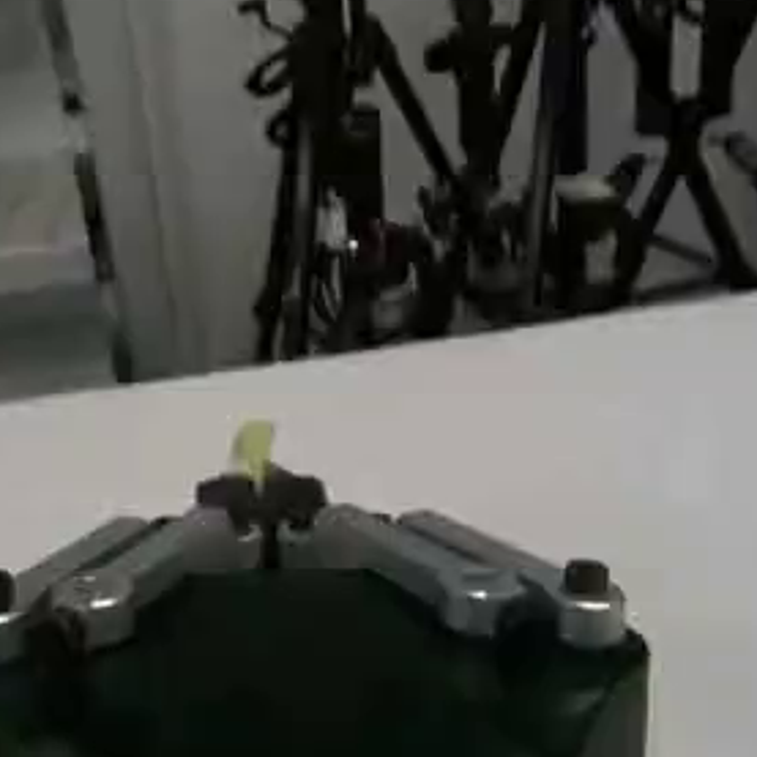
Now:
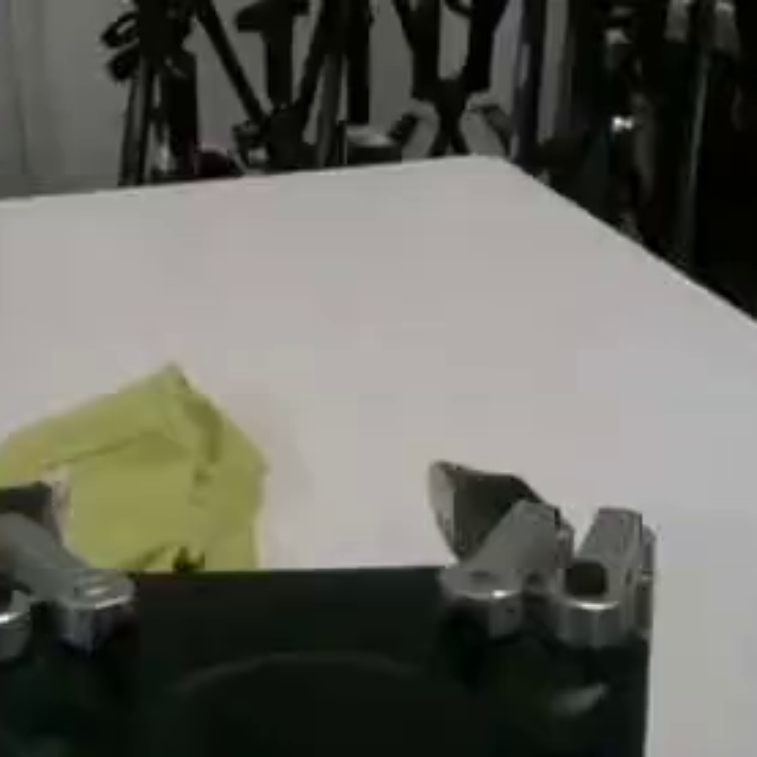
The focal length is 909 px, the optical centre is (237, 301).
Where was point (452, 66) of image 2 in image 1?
[685, 91]
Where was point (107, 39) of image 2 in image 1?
[253, 85]
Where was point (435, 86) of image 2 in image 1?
[667, 117]
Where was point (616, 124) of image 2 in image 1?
out of view
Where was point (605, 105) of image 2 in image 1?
out of view
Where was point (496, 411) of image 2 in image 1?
out of view
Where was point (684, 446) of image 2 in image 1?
out of view
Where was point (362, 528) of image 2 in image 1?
out of view
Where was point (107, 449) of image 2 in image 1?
out of view
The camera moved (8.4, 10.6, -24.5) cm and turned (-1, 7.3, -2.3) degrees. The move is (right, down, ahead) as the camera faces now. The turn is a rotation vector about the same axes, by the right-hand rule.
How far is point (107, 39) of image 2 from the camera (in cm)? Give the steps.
Match in image 1: (253, 85)
Lens distortion: small
With the camera's turn undone = (253, 85) rotated by (1, -7.3, 2.3) degrees = (146, 65)
Parallax in x = 146 - 107 = 39 px
Pixels from centre = 146 - 237 = -91 px
Depth = (focal length * move right - pixels from centre * move ahead) / parallax = (909 * 8.4 - (-91) * (-24.5)) / 39 = (7635.6 - 2229.5) / 39 = 5406.1 / 39 = 138.6 cm
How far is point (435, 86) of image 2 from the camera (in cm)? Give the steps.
Match in image 1: (667, 117)
Lens distortion: small
With the camera's turn undone = (667, 117) rotated by (1, -7.3, 2.3) degrees = (541, 124)
Parallax in x = 541 - 435 = 106 px
Pixels from centre = 541 - 237 = 304 px
Depth = (focal length * move right - pixels from centre * move ahead) / parallax = (909 * 8.4 - 304 * (-24.5)) / 106 = (7635.6 - (-7448)) / 106 = 15083.6 / 106 = 142.3 cm
